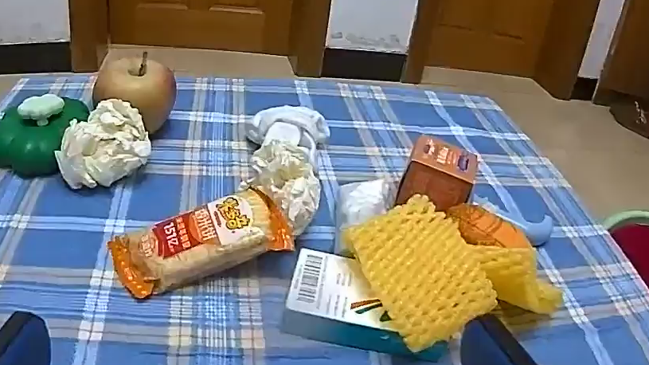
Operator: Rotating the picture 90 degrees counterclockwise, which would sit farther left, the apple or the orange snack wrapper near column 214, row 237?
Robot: The apple.
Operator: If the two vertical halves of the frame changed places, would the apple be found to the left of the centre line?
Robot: No.
